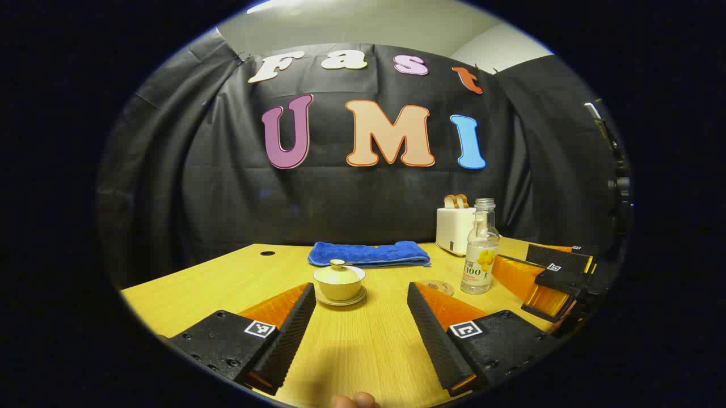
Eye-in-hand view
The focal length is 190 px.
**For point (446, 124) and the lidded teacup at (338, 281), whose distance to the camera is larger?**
point (446, 124)

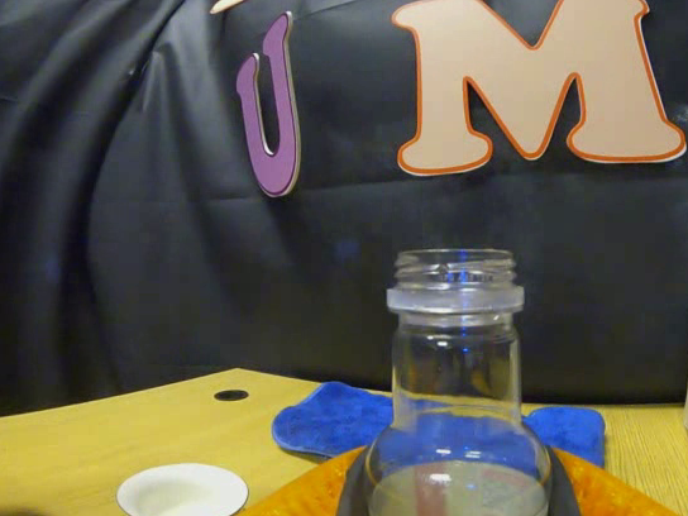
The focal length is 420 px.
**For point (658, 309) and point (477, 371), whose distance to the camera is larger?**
point (658, 309)

